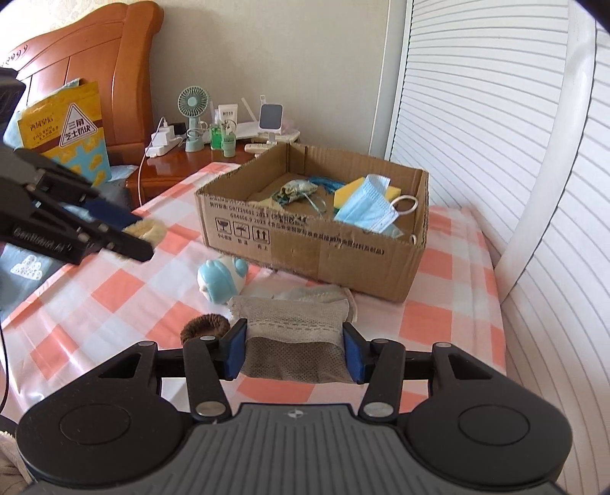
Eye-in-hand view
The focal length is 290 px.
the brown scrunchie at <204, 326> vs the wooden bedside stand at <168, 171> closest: the brown scrunchie
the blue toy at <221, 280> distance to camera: 0.254 metres
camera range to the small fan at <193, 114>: 0.738 metres
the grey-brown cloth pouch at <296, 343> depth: 0.132 metres
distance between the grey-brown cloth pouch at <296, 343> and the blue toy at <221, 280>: 0.142 metres
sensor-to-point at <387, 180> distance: 0.292 metres
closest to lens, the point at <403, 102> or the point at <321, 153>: the point at <321, 153>
